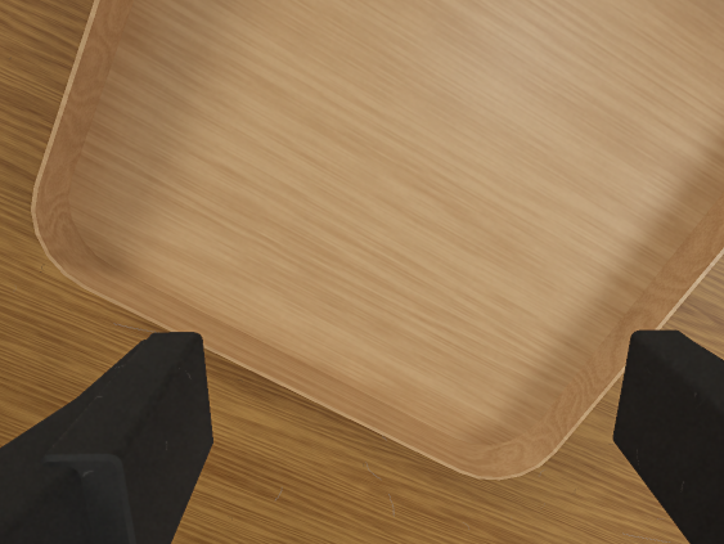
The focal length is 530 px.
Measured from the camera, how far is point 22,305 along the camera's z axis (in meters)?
0.312

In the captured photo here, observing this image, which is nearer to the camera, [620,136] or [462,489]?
[620,136]

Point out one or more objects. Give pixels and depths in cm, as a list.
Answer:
- tray [417,180]: 27.3 cm

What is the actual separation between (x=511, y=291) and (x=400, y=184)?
0.084m

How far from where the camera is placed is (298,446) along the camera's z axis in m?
0.336

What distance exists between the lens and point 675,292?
0.263 m

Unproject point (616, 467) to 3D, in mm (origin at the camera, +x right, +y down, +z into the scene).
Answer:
(159, 122, 329)

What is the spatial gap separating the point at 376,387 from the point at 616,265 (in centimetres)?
15.0

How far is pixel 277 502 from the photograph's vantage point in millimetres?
352

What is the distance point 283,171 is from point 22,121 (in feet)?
0.444

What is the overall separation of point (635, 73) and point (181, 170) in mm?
227

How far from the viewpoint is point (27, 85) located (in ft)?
0.889

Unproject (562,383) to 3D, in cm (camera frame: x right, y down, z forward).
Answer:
(11.7, 6.5, 30.8)

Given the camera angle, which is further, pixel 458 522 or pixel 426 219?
pixel 458 522

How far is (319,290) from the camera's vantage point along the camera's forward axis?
29.6 cm

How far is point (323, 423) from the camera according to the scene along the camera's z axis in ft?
1.080

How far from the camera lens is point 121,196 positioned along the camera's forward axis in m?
0.284

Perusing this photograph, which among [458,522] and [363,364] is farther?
[458,522]
